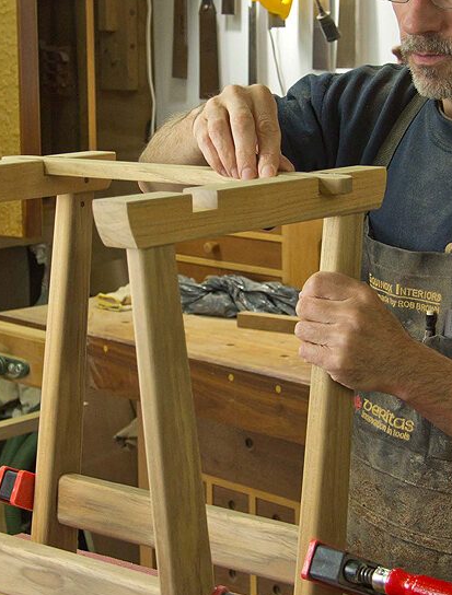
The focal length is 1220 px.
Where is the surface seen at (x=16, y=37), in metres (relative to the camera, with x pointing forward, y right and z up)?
(3.62, -0.61, 0.76)

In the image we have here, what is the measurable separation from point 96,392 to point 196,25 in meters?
1.69

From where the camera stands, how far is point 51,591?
4.56 ft

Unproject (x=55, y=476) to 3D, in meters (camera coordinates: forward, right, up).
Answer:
(1.60, -0.22, -0.24)

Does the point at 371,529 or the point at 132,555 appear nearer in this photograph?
the point at 371,529

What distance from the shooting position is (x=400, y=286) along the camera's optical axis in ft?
5.80

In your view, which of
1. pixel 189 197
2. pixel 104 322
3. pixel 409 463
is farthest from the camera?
pixel 104 322

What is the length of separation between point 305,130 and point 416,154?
23 cm

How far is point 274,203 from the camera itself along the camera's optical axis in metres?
1.25

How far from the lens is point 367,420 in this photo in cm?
181

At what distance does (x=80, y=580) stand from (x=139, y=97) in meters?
3.53

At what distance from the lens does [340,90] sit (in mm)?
1992

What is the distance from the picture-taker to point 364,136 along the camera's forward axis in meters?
1.98

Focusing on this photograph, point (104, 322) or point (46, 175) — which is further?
point (104, 322)

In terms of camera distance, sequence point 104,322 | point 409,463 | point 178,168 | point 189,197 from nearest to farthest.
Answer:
point 189,197
point 178,168
point 409,463
point 104,322

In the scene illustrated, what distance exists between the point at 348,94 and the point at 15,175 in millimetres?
675

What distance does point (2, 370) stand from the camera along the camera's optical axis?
3.02 m

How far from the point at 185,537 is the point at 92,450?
2329 millimetres

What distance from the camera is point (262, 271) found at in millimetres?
3895

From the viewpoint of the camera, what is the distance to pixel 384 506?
1799 millimetres

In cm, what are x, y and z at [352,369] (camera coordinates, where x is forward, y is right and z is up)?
(133, 14, -8)

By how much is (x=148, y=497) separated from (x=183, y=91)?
3267mm

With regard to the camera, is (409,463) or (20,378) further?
(20,378)
